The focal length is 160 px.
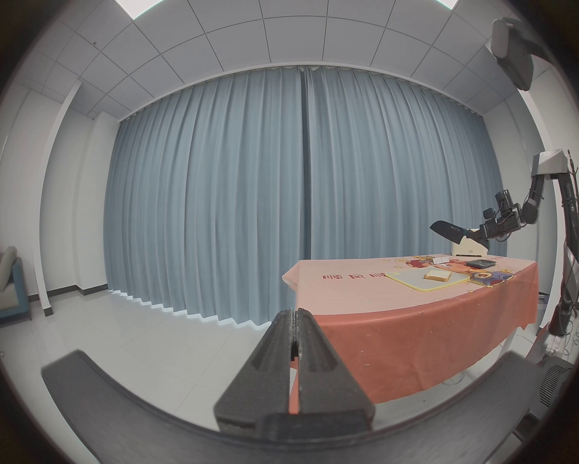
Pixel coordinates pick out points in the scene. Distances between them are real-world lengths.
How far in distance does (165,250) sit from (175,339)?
89.4cm

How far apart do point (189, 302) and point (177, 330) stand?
323mm

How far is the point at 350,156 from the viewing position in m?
1.276

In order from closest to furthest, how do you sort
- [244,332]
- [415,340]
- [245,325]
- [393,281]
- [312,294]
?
[415,340] → [312,294] → [393,281] → [244,332] → [245,325]

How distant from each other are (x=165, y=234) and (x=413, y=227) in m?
2.446

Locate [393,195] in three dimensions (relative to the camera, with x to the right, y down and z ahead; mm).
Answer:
(949, -321, 1243)

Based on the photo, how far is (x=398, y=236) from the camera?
122.0cm

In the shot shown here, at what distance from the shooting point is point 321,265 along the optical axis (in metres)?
0.689

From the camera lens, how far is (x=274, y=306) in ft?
4.284

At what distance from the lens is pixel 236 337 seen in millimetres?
1141

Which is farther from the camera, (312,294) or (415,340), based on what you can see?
(312,294)

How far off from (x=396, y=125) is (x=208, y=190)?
6.674 ft

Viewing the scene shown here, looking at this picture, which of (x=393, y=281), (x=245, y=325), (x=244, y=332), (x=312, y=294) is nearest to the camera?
(x=312, y=294)

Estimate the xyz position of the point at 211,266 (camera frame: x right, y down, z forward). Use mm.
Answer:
(-725, 337, 1372)

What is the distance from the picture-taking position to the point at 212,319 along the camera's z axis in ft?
4.504

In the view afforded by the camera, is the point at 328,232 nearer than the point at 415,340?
No

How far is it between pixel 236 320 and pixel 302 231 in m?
1.069

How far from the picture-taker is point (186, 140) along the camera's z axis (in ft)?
4.509

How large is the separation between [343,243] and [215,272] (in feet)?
3.855

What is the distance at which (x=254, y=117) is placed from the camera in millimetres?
1324

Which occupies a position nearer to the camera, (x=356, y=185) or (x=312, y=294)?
(x=312, y=294)

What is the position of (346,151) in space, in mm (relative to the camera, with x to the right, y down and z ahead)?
(522, -724, 1280)

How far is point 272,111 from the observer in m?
1.310
